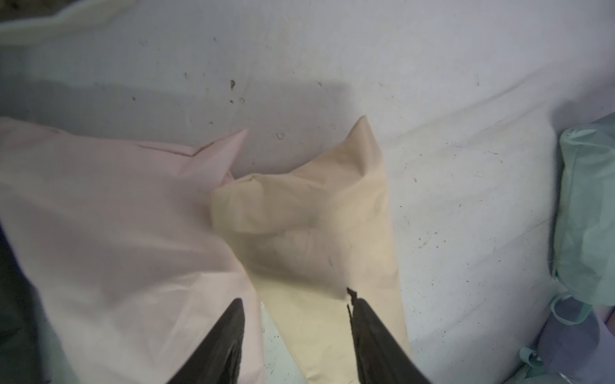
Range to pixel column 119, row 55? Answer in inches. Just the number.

3.3

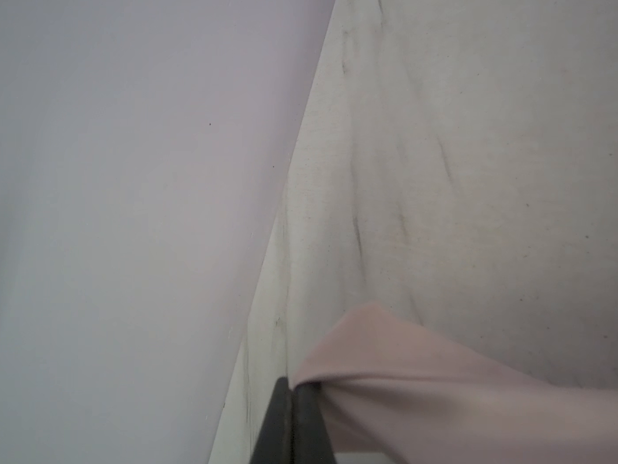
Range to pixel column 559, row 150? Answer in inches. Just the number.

5.4

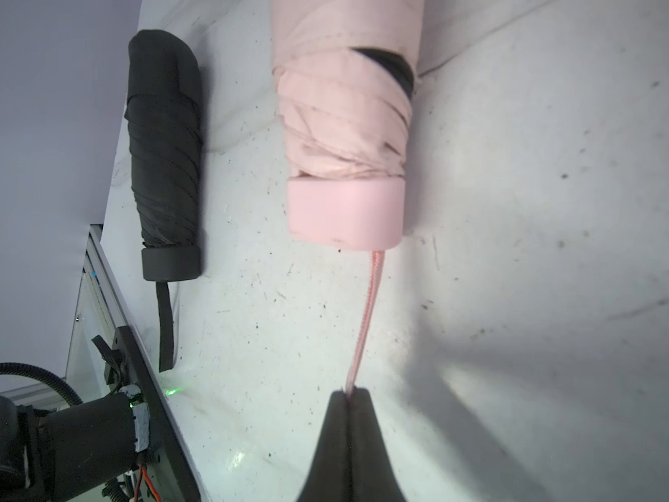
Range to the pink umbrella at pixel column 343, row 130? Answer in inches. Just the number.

3.0

